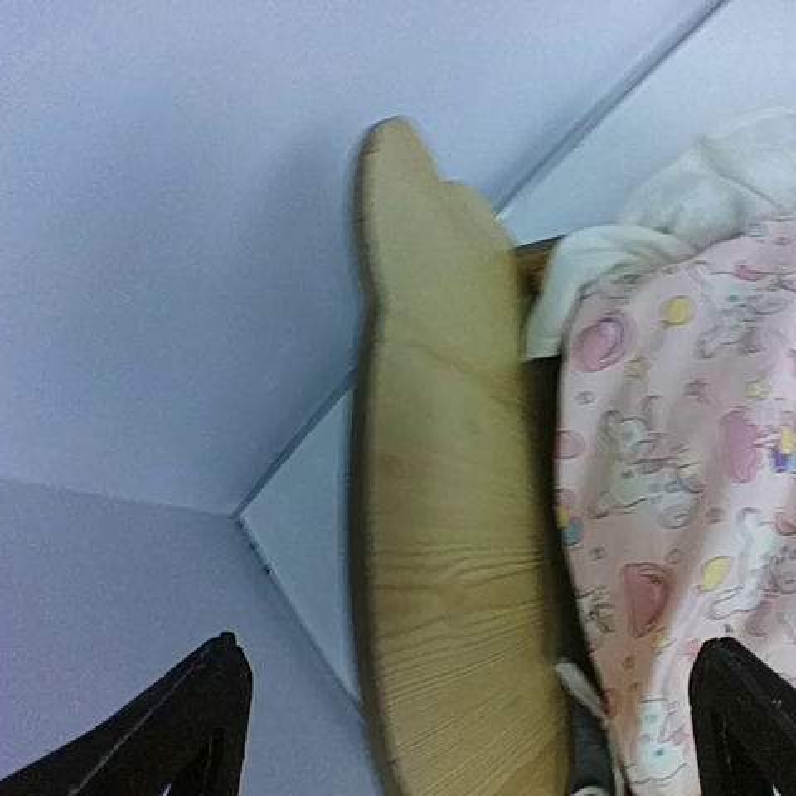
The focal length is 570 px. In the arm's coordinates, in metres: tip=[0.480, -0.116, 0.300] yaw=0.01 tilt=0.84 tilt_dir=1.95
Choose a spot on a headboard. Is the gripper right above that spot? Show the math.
Headboard: pixel (455, 551)
Going straight down, the gripper lands at: (613, 610)
Gap right in the image ≈ -0.042 m
Gap up in the image ≈ 0.027 m
Image right, in the arm's axes = (cos(yaw), sin(yaw)) = (cos(0.01), sin(0.01)) = (1.000, 0.010)
Image up, in the arm's axes = (-sin(yaw), cos(yaw)) = (-0.010, 1.000)
Move = gap right × image right + gap up × image up = -0.042 × (1.000, 0.010) + 0.027 × (-0.010, 1.000) = (-0.042, 0.027) m
New position = tip + move = (0.480, -0.116) + (-0.042, 0.027) = (0.438, -0.089) m
Length of the move = √((-0.042)² + 0.027²) = 0.050 m
Lined up (within 0.02 m)? 0.050 ≥ 0.02, so no
